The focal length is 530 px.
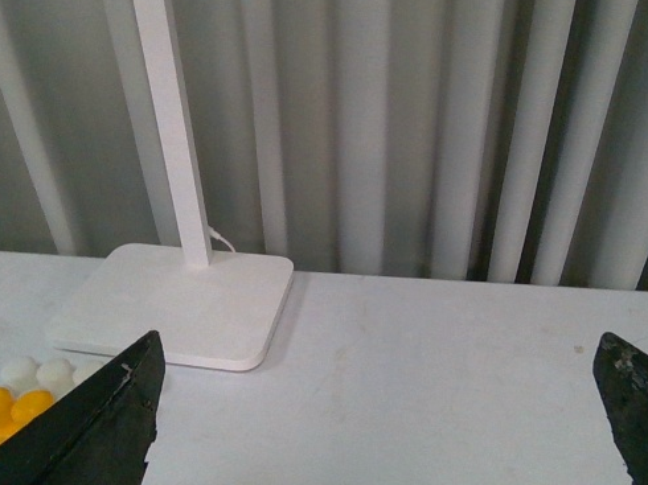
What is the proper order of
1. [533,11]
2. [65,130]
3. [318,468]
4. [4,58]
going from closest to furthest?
1. [318,468]
2. [533,11]
3. [4,58]
4. [65,130]

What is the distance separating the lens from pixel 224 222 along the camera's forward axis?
2.225 feet

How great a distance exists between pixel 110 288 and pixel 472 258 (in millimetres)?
415

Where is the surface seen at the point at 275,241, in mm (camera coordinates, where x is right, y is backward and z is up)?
(-58, -641, 2)

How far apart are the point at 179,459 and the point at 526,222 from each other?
41.7 centimetres

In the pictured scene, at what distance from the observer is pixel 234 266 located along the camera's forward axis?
59.3cm

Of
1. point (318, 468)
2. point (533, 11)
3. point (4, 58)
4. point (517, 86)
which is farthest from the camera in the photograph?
point (4, 58)

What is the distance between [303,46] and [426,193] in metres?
0.216

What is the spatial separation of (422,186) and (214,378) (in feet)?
1.028

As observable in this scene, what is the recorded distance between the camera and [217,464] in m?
0.399

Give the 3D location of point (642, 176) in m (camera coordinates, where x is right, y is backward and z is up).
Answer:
(0.316, -0.516, 0.066)

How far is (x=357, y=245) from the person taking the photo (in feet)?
2.064

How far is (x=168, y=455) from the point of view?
0.406m

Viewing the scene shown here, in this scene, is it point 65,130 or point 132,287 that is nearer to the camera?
point 132,287

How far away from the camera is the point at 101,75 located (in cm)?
58.8

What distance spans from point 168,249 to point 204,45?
236 mm

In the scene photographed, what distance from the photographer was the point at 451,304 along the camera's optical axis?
56.6cm

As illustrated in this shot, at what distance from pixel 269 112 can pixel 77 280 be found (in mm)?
292

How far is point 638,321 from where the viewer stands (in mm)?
538

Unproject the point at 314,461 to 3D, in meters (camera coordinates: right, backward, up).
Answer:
(-0.007, -0.400, -0.165)

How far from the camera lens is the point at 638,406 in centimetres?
8.7

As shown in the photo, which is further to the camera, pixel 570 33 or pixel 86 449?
pixel 570 33

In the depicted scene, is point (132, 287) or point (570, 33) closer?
point (570, 33)
